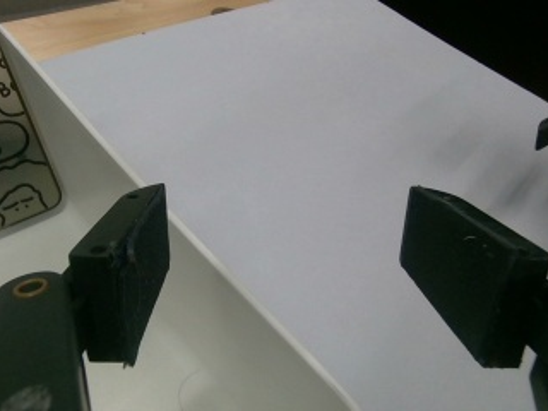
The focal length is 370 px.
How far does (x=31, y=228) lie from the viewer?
221 mm

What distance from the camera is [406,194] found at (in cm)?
34.4

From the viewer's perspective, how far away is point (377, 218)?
1.039 feet

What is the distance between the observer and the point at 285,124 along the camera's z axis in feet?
1.173

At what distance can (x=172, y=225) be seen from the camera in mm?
148

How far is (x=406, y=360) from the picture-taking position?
0.812 ft

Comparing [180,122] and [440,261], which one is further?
[180,122]

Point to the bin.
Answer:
(211,257)

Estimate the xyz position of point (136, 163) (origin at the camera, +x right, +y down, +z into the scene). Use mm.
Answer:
(-107, -32, 281)

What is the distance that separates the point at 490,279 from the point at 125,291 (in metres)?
0.071

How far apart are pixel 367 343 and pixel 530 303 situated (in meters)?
0.188

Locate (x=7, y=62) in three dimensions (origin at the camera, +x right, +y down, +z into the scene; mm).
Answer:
(-143, -77, 189)

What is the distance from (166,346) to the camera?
0.678 ft

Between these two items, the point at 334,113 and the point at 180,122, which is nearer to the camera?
the point at 180,122

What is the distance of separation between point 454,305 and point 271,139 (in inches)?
10.62

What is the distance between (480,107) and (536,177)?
0.113 metres

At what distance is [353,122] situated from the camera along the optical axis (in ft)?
1.276

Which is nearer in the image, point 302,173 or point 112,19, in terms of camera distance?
point 302,173
